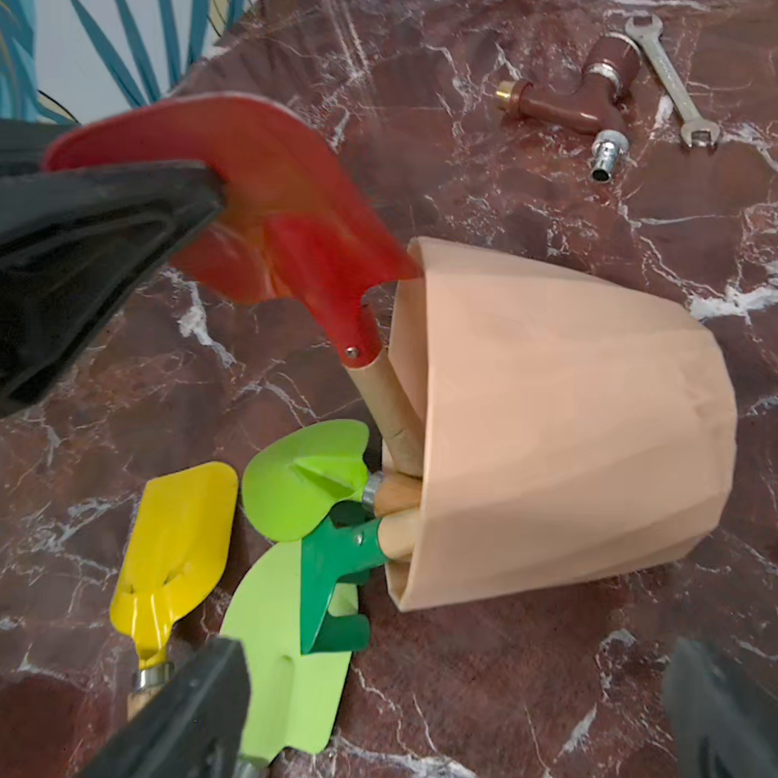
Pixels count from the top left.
> Suppose the robot spins its wrist half a turn around the camera's viewing axis. Would the lime-green trowel near (297, 684) then appear left or right of the yellow scoop near (176, 552)?
left
> As the camera sees it, on which side, right or left, is the yellow scoop near (176, 552) free to be touched without a sideways swipe also catching the lime-green trowel near (297, 684)?
left
> Which is safer from a crop that removes the top part of the photo, the red spade near (297, 242) or the yellow scoop near (176, 552)?
the yellow scoop
> A robot reported the lime-green trowel near (297, 684) as the less distant object compared with the red spade near (297, 242). Was that report accurate?
no
> Tearing strips off a print of this image starting at its bottom, which of the red spade near (297, 242) or the yellow scoop near (176, 552) is torn away first?
the yellow scoop
